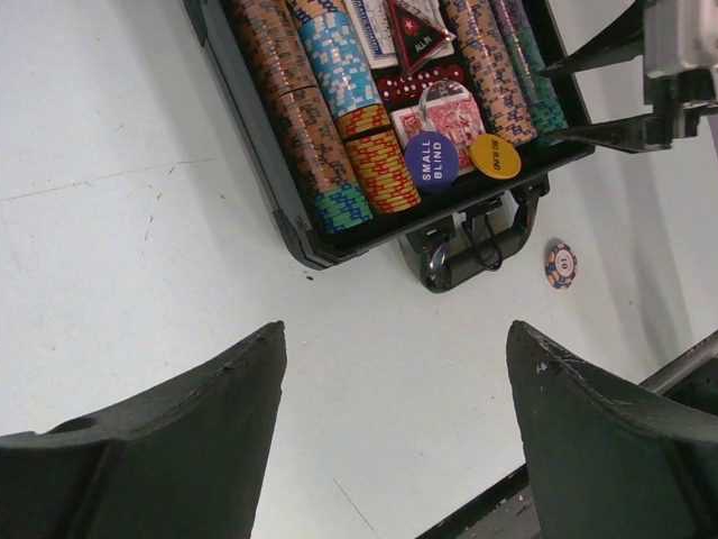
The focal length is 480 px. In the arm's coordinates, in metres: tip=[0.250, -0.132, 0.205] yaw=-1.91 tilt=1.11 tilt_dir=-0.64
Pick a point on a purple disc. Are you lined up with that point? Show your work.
Purple disc: at (430, 148)
Where the gripper would land, going straight down: (242, 341)
Gap right in the picture: about 0.127 m
Gap up in the picture: about 0.148 m
Picture right, in the arm's axes = (cos(yaw), sin(yaw)) = (cos(-1.91), sin(-1.91)) = (-0.333, -0.943)
Picture up, in the arm's axes = (-sin(yaw), cos(yaw)) = (0.943, -0.333)
Move = gap right * picture right + gap up * picture up = 0.127 * (-0.333, -0.943) + 0.148 * (0.943, -0.333) = (0.097, -0.169) m
Goal = tip + move = (0.250, -0.132) + (0.097, -0.169) = (0.347, -0.301) m
Length of the move = sqrt(0.097^2 + (-0.169)^2) = 0.195 m
Lined up (within 0.02 m)? 0.195 >= 0.02, so no
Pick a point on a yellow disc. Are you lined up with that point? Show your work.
Yellow disc: at (496, 157)
Where the gripper would land, going straight down: (242, 341)
Gap right in the picture: about 0.193 m
Gap up in the picture: about 0.153 m
Picture right, in the arm's axes = (cos(yaw), sin(yaw)) = (cos(-1.91), sin(-1.91)) = (-0.333, -0.943)
Picture up, in the arm's axes = (-sin(yaw), cos(yaw)) = (0.943, -0.333)
Move = gap right * picture right + gap up * picture up = 0.193 * (-0.333, -0.943) + 0.153 * (0.943, -0.333) = (0.080, -0.233) m
Goal = tip + move = (0.250, -0.132) + (0.080, -0.233) = (0.330, -0.365) m
Length of the move = sqrt(0.080^2 + (-0.233)^2) = 0.246 m
Lined up (within 0.02 m)? 0.246 >= 0.02, so no
